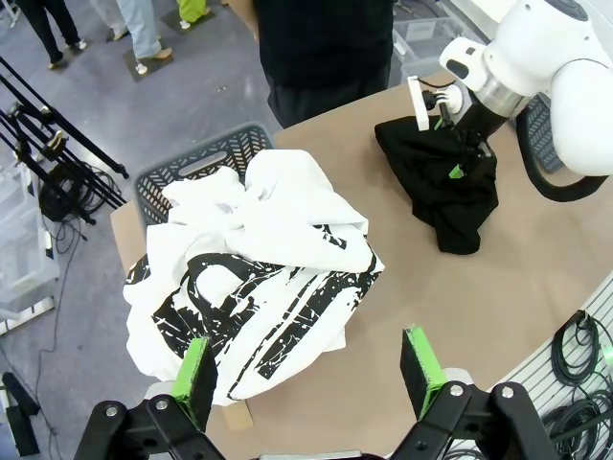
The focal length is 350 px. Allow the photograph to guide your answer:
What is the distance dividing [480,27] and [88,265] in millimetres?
2794

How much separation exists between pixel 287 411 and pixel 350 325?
0.169m

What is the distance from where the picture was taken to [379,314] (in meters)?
0.535

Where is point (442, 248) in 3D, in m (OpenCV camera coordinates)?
(0.233, 0.030, 0.558)

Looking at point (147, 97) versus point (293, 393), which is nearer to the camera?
point (293, 393)

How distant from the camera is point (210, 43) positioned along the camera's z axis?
1.926 metres

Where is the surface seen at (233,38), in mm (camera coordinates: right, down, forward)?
(-458, -1216, 1931)

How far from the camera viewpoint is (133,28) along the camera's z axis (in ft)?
5.014

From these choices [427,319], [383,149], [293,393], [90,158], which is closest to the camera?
[293,393]

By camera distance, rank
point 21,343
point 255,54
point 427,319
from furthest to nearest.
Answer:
point 255,54
point 21,343
point 427,319

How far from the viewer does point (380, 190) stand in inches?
23.81

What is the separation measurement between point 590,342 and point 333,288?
2.517 feet

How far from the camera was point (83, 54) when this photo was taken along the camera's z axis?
1.979 meters

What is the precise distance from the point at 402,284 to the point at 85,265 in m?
1.552

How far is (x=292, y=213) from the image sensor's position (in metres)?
0.378

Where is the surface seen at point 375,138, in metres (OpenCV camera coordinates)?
(0.131, -0.173, 0.622)

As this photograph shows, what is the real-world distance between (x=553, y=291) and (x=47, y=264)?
75.61 inches

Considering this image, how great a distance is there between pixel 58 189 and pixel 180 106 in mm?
829

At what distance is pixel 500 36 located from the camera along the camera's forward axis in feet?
0.915

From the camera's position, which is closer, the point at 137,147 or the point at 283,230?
the point at 283,230

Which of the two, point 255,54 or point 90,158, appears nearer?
point 90,158

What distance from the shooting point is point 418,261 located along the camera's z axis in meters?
0.562

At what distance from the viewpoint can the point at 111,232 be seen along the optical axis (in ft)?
5.013
